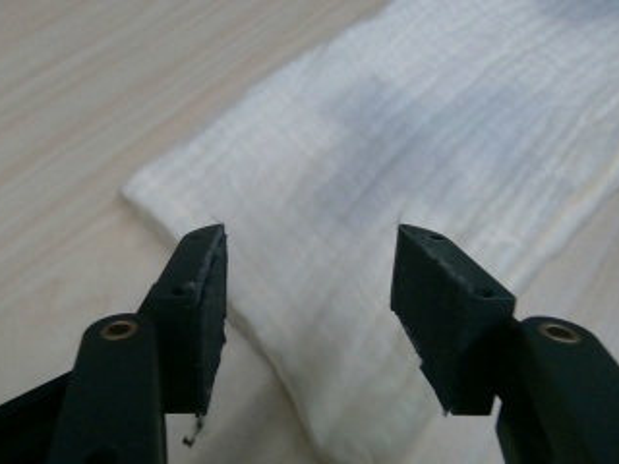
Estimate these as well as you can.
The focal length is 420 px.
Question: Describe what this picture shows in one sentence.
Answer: A two-fingered robot gripper is held open above a pale, wrinkled cloth lying on a light wood-look surface.

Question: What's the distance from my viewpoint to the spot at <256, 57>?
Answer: 21.8 cm

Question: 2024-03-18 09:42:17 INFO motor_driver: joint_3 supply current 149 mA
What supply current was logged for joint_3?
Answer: The logged supply current for joint_3 was 149 mA.

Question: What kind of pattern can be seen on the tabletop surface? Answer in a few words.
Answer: Pale wood grain

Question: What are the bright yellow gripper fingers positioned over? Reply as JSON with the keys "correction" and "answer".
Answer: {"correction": "The gripper fingers are black, not bright yellow.", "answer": "a pale cloth"}

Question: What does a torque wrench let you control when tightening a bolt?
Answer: It lets you control how much turning force is applied to the bolt.

